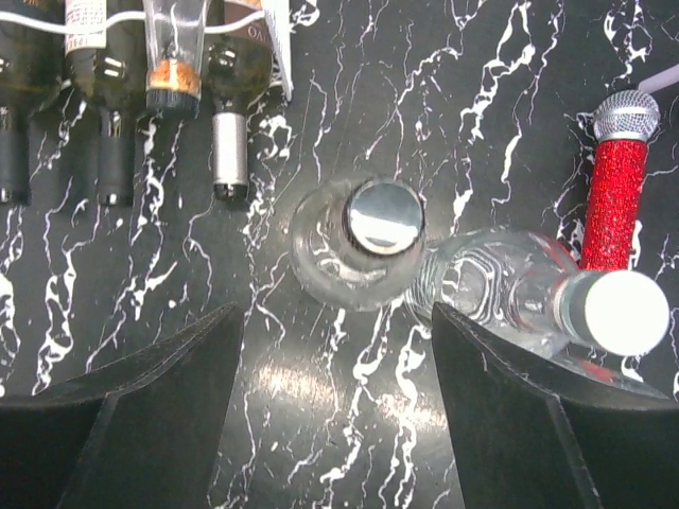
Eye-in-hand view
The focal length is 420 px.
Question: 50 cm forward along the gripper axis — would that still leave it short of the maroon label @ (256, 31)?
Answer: no

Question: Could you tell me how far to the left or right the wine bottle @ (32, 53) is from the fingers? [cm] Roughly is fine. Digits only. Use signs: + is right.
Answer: -24

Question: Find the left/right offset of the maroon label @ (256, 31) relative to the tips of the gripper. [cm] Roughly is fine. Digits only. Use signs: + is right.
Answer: -7

